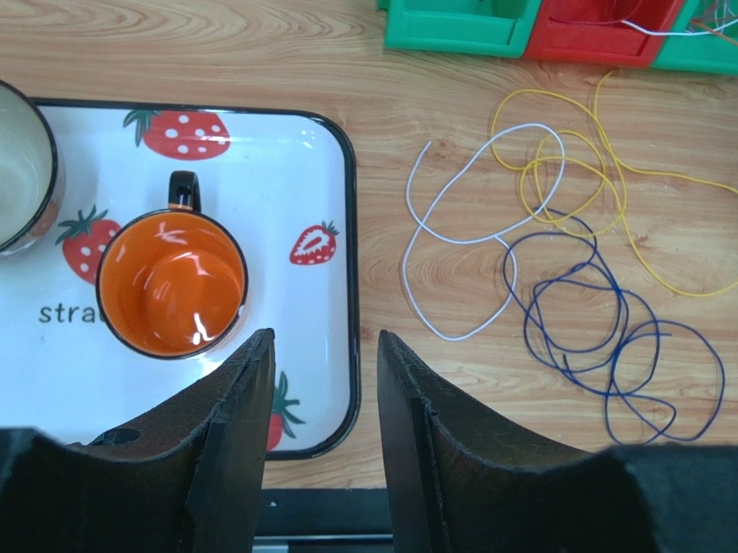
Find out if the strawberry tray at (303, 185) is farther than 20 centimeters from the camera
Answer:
Yes.
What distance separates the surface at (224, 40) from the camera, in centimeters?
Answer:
41.1 centimeters.
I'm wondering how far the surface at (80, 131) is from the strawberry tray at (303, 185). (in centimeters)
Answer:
17.7 centimeters.
